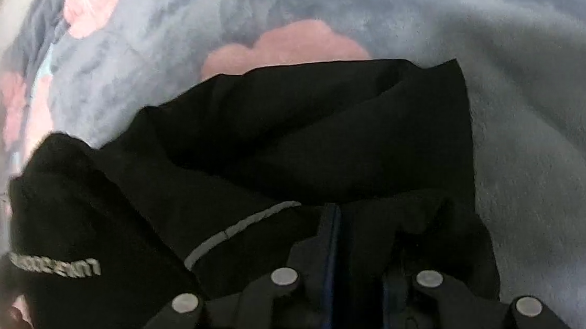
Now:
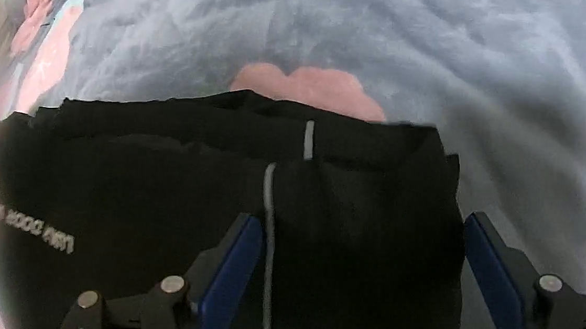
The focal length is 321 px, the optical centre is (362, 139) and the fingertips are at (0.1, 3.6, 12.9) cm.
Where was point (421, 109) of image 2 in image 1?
[400, 28]
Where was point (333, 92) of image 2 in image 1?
[303, 46]
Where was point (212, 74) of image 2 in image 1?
[181, 79]
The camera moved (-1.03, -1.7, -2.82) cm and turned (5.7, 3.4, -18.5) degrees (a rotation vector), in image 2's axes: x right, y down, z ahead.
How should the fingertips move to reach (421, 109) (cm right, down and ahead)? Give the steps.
In image 1: (400, 28)
Lens distortion: too large to triangulate
Depth by eye ~ 19.8 cm
Right of the camera = (x - centre x) * depth / focal length = (421 - 362) * 19.8 / 321 = 3.6 cm
Down from the camera = (y - centre y) * depth / focal length = (109 - 139) * 19.8 / 321 = -1.9 cm
From the fingertips = (right, down, depth) - fingertips = (3.6, -1.9, 19.8) - (0.1, 3.6, 12.9) = (3.5, -5.5, 6.9) cm
Between the fingers? no
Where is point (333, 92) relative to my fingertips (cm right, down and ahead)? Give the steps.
In image 1: (303, 46)
Lens distortion: too large to triangulate
Depth by eye ~ 21.5 cm
Right of the camera = (x - centre x) * depth / focal length = (333 - 362) * 21.5 / 321 = -1.9 cm
Down from the camera = (y - centre y) * depth / focal length = (92 - 139) * 21.5 / 321 = -3.1 cm
From the fingertips = (right, down, depth) - fingertips = (-1.9, -3.1, 21.5) - (0.1, 3.6, 12.9) = (-2.0, -6.7, 8.6) cm
Between the fingers? no
